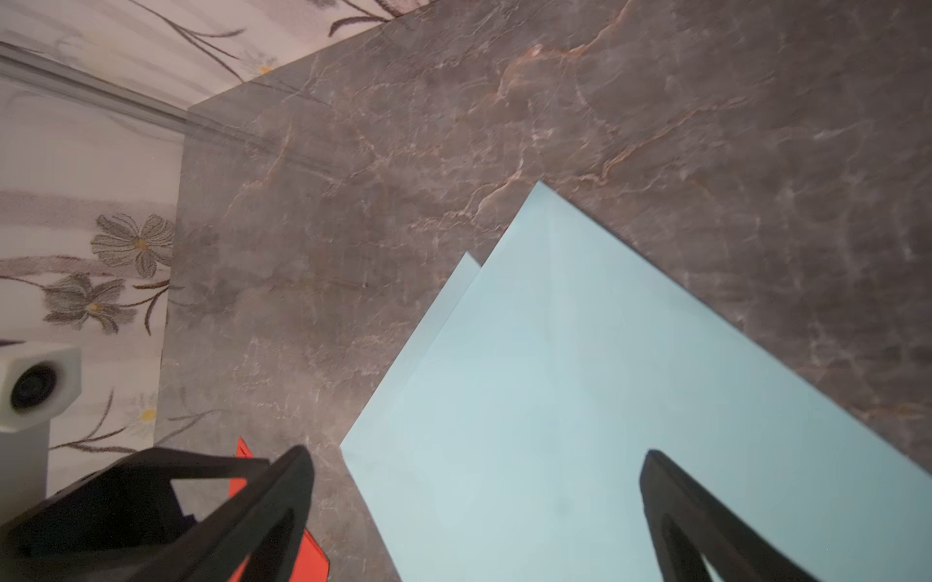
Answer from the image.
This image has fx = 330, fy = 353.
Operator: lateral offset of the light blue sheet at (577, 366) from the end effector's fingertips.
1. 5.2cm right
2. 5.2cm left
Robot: 1
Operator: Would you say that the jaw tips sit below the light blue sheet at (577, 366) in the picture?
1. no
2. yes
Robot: 2
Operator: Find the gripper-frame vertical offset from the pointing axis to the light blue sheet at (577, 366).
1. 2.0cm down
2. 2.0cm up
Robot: 1
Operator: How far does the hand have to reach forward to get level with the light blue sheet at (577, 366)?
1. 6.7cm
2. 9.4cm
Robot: 1
